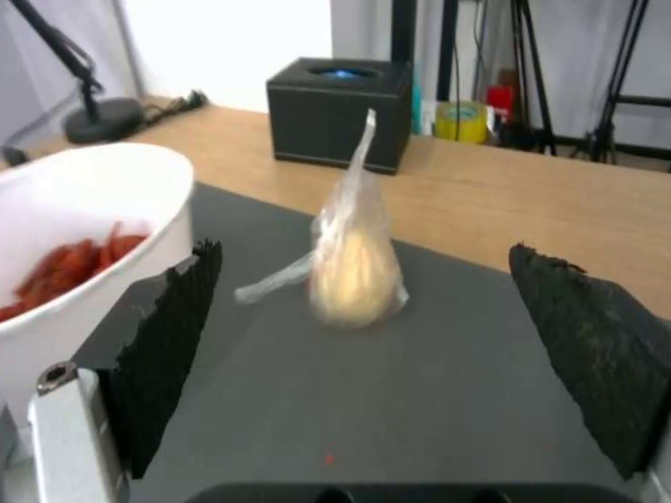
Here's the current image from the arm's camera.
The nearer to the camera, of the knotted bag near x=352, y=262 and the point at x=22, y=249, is the knotted bag near x=352, y=262.
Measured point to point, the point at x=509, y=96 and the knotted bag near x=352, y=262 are 89.3in apart.
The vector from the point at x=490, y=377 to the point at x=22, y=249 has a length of 17.8in.
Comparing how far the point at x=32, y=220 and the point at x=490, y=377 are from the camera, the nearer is the point at x=490, y=377.
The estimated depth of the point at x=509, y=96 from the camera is 85.3in.
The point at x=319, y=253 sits 12.4in from the camera.
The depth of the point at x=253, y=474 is 9.3in.
